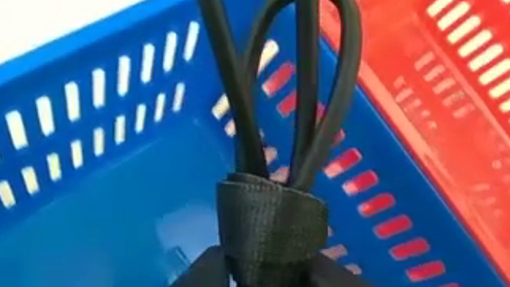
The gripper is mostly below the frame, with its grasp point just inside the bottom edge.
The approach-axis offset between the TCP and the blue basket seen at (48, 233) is 34 mm.
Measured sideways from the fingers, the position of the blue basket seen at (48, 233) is 58 mm to the left.
